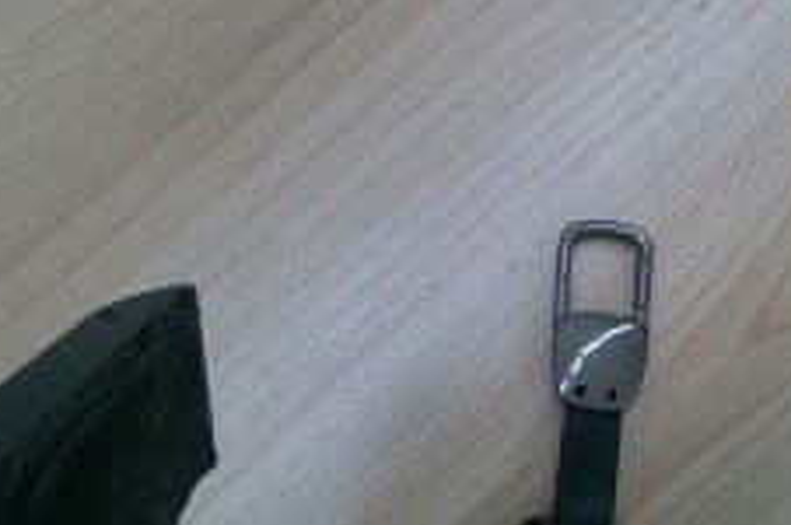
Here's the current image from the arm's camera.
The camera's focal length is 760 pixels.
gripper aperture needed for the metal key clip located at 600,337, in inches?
0.8 inches

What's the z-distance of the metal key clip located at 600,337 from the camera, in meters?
0.164 meters

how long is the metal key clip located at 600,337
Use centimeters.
4.2 centimeters

